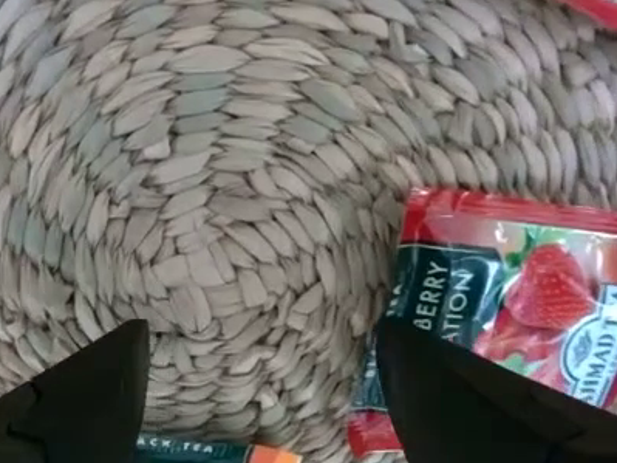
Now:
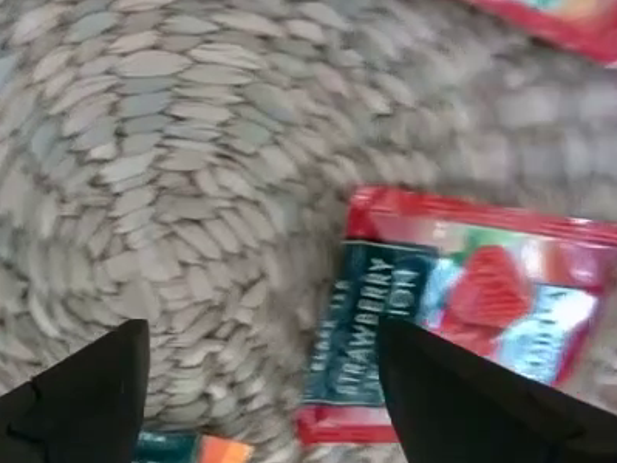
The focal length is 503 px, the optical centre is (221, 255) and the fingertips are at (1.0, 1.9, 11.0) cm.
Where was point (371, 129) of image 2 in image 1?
[433, 127]
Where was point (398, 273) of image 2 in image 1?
[454, 276]
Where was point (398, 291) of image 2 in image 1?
[455, 295]
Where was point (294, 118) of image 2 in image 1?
[354, 116]
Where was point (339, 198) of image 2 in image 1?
[396, 199]
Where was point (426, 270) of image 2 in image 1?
[482, 272]
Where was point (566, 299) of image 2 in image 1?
out of view
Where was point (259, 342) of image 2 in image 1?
[310, 348]
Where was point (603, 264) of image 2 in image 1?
out of view
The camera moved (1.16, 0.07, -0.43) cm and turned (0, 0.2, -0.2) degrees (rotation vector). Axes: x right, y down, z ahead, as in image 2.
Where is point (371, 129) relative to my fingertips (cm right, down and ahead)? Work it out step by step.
Same point in image 1: (433, 127)
Lens distortion: small
Corrected for the turn = (433, 127) rotated by (0, -0.2, 0.2) degrees = (431, 128)
Shift in x = 431 - 371 = 60 px
Pixels from centre = 431 - 221 = 210 px
Depth = (focal length · move right - pixels from centre · move ahead) / shift = (503 · 1.16 - 210 · (-0.43)) / 60 = (583.48 - (-90.3)) / 60 = 673.78 / 60 = 11.2 cm
Right of the camera = (x - centre x) · depth / focal length = (371 - 221) · 11.2 / 503 = 3.3 cm
Down from the camera = (y - centre y) · depth / focal length = (129 - 255) · 11.2 / 503 = -2.8 cm
From the fingertips = (right, down, depth) - fingertips = (3.3, -2.8, 11.2) - (1.0, 1.9, 11.0) = (2.3, -4.7, 0.2) cm
Between the fingers? no
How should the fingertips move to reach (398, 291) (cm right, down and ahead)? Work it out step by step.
Same point in image 1: (455, 295)
Lens distortion: small
Corrected for the turn = (455, 295) rotated by (0, -0.2, 0.2) degrees = (453, 296)
Shift in x = 453 - 398 = 55 px
Pixels from centre = 453 - 221 = 232 px
Depth = (focal length · move right - pixels from centre · move ahead) / shift = (503 · 1.16 - 232 · (-0.43)) / 55 = (583.48 - (-99.76)) / 55 = 683.24 / 55 = 12.4 cm
Right of the camera = (x - centre x) · depth / focal length = (398 - 221) · 12.4 / 503 = 4.4 cm
Down from the camera = (y - centre y) · depth / focal length = (291 - 255) · 12.4 / 503 = 0.9 cm
From the fingertips = (right, down, depth) - fingertips = (4.4, 0.9, 12.4) - (1.0, 1.9, 11.0) = (3.4, -1.0, 1.4) cm
Between the fingers? no
